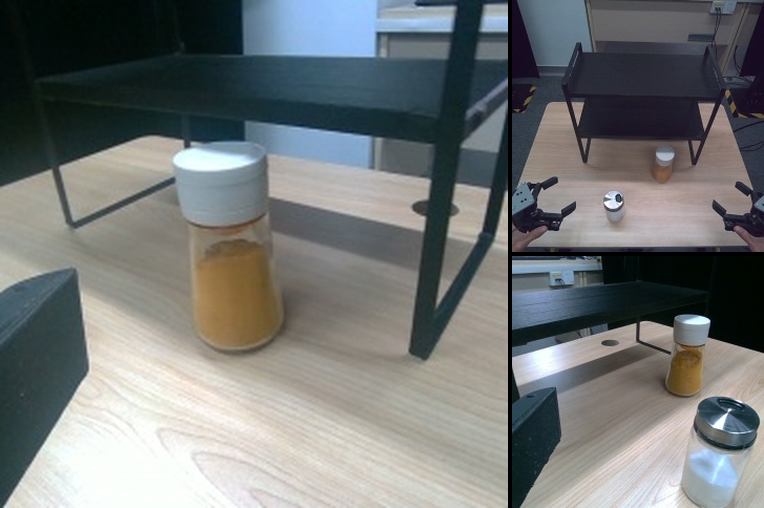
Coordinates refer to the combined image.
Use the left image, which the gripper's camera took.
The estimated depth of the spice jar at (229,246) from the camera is 12.9 in.
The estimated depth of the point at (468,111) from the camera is 10.5 in.
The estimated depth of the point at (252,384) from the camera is 13.4 in.
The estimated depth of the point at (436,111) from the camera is 10.7 in.
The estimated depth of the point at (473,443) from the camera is 11.0 in.
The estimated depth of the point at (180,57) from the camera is 24.3 in.
